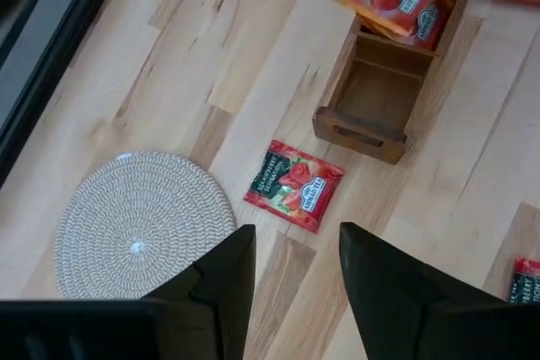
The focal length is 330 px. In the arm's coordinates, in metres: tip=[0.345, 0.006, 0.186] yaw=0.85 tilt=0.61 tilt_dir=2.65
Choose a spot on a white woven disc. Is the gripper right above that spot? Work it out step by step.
White woven disc: pixel (149, 216)
Spot straight below the gripper: (317, 255)
Offset right in the image ≈ -0.164 m
Offset up in the image ≈ 0.040 m
Image right, in the arm's axes = (cos(yaw), sin(yaw)) = (cos(0.85), sin(0.85)) = (0.660, 0.751)
Image up, in the arm's axes = (-sin(yaw), cos(yaw)) = (-0.751, 0.660)
Move = offset right × image right + offset up × image up = -0.164 × (0.660, 0.751) + 0.040 × (-0.751, 0.660) = (-0.138, -0.097) m
New position = tip + move = (0.345, 0.006) + (-0.138, -0.097) = (0.207, -0.091) m
Length of the move = √((-0.138)² + (-0.097)²) = 0.169 m
Lined up (within 0.02 m)? 0.169 ≥ 0.02, so no
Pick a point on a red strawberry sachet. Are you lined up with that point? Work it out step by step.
Red strawberry sachet: pixel (295, 181)
Spot straight below the gripper: (317, 255)
Offset right in the image ≈ -0.017 m
Offset up in the image ≈ 0.068 m
Image right, in the arm's axes = (cos(yaw), sin(yaw)) = (cos(0.85), sin(0.85)) = (0.660, 0.751)
Image up, in the arm's axes = (-sin(yaw), cos(yaw)) = (-0.751, 0.660)
Move = offset right × image right + offset up × image up = -0.017 × (0.660, 0.751) + 0.068 × (-0.751, 0.660) = (-0.062, 0.032) m
New position = tip + move = (0.345, 0.006) + (-0.062, 0.032) = (0.283, 0.038) m
Length of the move = √((-0.062)² + 0.032²) = 0.070 m
Lined up (within 0.02 m)? 0.070 ≥ 0.02, so no
